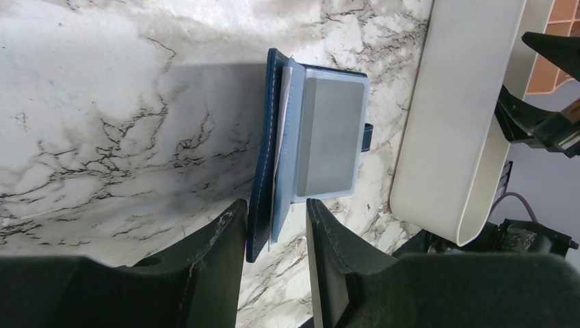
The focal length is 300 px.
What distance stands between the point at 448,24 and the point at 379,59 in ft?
0.285

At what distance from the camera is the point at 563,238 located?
40.0 centimetres

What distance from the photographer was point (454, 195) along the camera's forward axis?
0.934ft

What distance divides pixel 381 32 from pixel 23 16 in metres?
0.235

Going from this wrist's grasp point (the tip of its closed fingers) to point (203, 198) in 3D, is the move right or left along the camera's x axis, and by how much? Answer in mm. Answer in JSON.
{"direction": "left", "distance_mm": 47}

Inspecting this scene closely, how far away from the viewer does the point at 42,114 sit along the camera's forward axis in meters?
0.119

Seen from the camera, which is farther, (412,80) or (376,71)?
(412,80)

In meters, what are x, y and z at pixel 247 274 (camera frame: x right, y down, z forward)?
(-0.034, 0.080, 0.220)

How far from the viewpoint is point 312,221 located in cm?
10.9

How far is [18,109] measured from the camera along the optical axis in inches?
4.50

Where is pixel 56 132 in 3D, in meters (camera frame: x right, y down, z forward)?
(-0.100, -0.015, 0.124)

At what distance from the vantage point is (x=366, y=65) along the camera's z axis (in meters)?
0.252

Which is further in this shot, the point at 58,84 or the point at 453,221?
the point at 453,221

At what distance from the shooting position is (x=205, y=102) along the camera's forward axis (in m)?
0.165

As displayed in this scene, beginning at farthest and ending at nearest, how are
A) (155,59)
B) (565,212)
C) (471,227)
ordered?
(565,212) > (471,227) > (155,59)

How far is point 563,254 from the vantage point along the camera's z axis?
0.392 metres

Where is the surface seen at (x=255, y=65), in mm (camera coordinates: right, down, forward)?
(-23, -62, 180)

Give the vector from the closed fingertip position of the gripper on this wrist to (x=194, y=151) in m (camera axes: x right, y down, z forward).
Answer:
(-0.048, -0.028, 0.018)

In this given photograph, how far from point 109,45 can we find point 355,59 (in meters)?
0.175

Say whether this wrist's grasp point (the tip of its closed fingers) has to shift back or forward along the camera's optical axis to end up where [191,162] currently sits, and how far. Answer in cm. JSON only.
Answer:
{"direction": "forward", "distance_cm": 1.9}

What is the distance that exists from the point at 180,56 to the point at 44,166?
0.078 m

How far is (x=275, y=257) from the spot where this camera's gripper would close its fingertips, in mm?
103

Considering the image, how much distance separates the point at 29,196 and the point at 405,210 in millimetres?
312

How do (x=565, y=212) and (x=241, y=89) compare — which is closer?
(x=241, y=89)

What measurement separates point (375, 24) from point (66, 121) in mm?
228

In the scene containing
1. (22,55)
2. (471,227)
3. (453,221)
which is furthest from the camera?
(471,227)

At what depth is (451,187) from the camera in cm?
28.8
